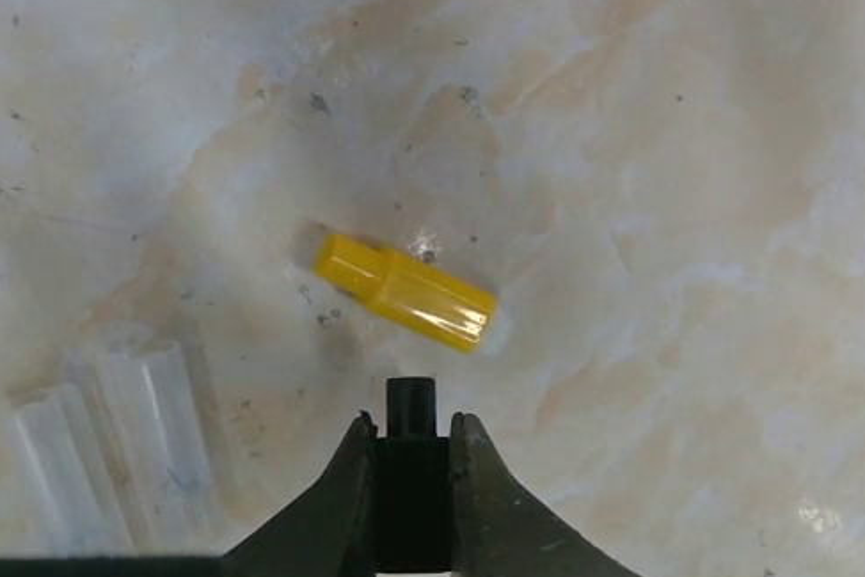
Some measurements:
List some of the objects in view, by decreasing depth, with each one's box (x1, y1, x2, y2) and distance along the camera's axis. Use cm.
1. yellow plastic cap: [316, 234, 496, 352]; 14.8 cm
2. clear plastic tube: [80, 343, 215, 552]; 14.4 cm
3. clear plastic tube: [14, 383, 133, 556]; 14.0 cm

